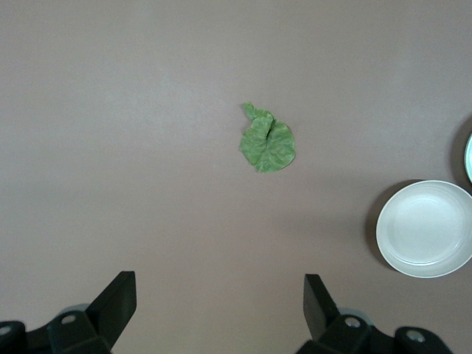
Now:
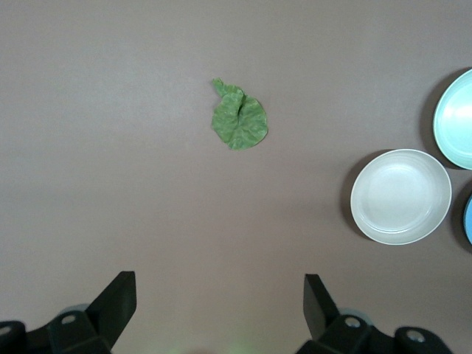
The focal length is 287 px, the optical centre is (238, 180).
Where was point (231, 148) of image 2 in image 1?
[257, 170]
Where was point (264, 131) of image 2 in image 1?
[291, 155]
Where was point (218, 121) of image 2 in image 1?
[247, 143]
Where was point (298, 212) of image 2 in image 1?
[321, 237]
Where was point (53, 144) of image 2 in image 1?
[84, 157]
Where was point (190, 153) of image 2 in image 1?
[217, 173]
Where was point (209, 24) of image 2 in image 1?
[242, 50]
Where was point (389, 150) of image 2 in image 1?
[418, 180]
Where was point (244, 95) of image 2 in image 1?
[274, 119]
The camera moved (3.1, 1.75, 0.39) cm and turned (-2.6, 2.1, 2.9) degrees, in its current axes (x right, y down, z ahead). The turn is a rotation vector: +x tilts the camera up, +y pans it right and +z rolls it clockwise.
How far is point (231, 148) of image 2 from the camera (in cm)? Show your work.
In image 1: (257, 170)
Lens distortion: small
Without the rotation = (257, 170) rotated by (2.6, -2.1, -2.9) degrees = (246, 156)
Parallax in x = 246 - 231 = 15 px
Pixels from centre = 246 - 238 = 8 px
Depth = (focal length * move right - pixels from centre * move ahead) / parallax = (287 * 3.1 - 8 * 0.39) / 15 = (889.7 - 3.12) / 15 = 886.58 / 15 = 59.1 cm
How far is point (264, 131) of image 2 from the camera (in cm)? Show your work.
In image 1: (291, 155)
Lens distortion: small
Without the rotation = (291, 155) rotated by (2.6, -2.1, -2.9) degrees = (279, 140)
Parallax in x = 279 - 264 = 15 px
Pixels from centre = 279 - 238 = 41 px
Depth = (focal length * move right - pixels from centre * move ahead) / parallax = (287 * 3.1 - 41 * 0.39) / 15 = (889.7 - 15.99) / 15 = 873.71 / 15 = 58.2 cm
